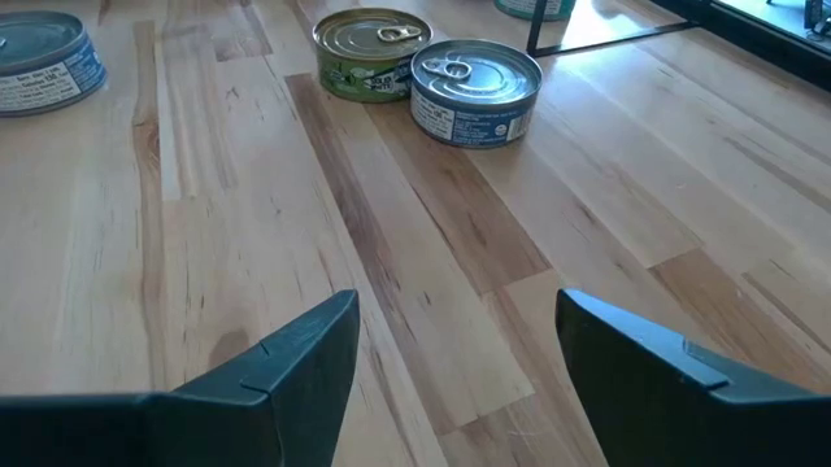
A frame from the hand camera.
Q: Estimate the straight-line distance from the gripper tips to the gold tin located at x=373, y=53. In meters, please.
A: The gap is 0.231 meters.
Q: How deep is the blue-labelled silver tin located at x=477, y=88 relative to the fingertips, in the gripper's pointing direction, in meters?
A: Approx. 0.184 meters.
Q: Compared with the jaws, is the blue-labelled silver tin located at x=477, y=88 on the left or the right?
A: Confirmed: right.
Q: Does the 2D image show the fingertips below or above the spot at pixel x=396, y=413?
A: The fingertips appear above the spot at pixel x=396, y=413 in the 2D image.
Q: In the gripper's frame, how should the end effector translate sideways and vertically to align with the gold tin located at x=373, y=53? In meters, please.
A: To center the gold tin located at x=373, y=53 on the tool axis, the gripper moves 0.046 meters left and 0.070 meters up.
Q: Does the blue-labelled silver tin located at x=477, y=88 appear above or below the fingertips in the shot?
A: In the shot, the blue-labelled silver tin located at x=477, y=88 is above the fingertips.
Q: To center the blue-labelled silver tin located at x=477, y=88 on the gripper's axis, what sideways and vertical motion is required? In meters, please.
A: Move the gripper 0.022 meters right and 0.048 meters up.
